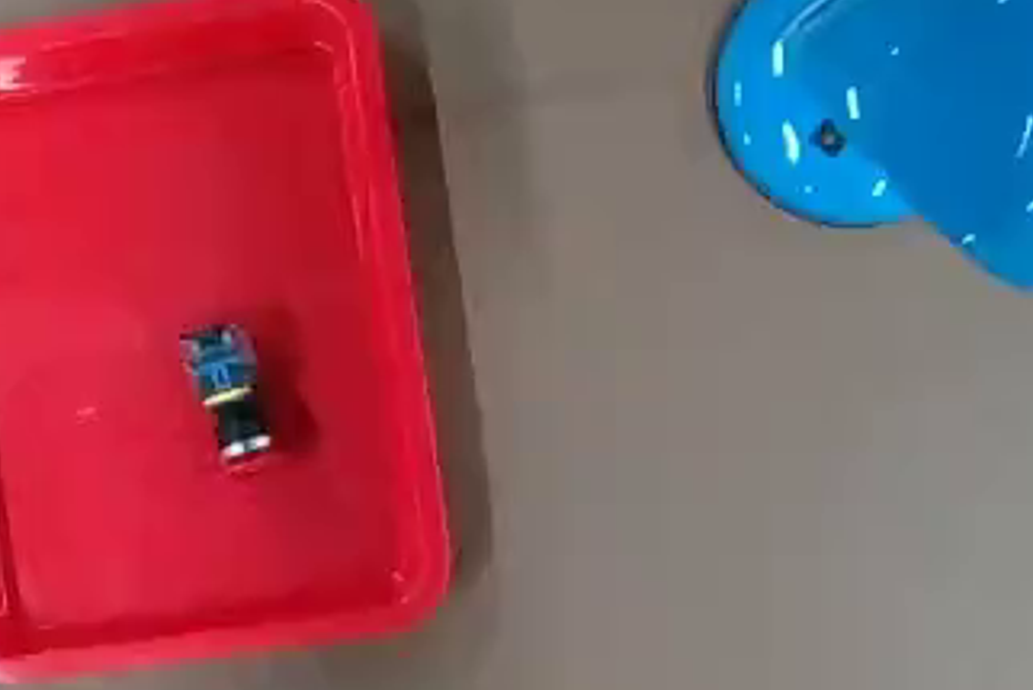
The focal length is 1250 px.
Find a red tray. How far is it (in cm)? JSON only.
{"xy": [120, 181], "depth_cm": 65.6}
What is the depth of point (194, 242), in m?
0.65
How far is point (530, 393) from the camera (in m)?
0.64
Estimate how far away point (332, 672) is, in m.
0.65
